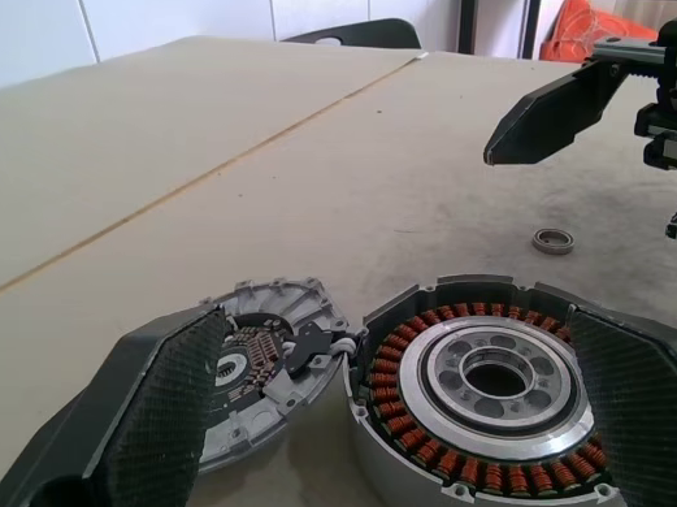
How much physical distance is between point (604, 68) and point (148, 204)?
0.249m

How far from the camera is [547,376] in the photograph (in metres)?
0.153

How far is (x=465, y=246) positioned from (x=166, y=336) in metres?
0.198

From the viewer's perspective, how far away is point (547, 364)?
0.513 ft

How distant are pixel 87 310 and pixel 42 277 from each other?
4.4 cm

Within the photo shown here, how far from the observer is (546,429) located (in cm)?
13.6

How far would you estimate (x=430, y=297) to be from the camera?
7.24 inches

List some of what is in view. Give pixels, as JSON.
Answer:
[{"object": "small metal ring", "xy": [552, 238]}]

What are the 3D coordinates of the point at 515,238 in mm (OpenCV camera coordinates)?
(89, -7, 257)

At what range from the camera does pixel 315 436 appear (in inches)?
6.39

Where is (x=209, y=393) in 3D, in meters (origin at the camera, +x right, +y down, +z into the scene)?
(-0.023, 0.025, 0.093)

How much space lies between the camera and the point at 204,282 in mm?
240

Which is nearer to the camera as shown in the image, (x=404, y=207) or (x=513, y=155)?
(x=513, y=155)

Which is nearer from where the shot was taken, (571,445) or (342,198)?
(571,445)

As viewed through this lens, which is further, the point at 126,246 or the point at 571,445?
the point at 126,246

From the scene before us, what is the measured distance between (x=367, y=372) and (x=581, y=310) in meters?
0.082

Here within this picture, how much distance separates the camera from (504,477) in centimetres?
12.6

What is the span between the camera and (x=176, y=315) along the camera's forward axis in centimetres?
9.0
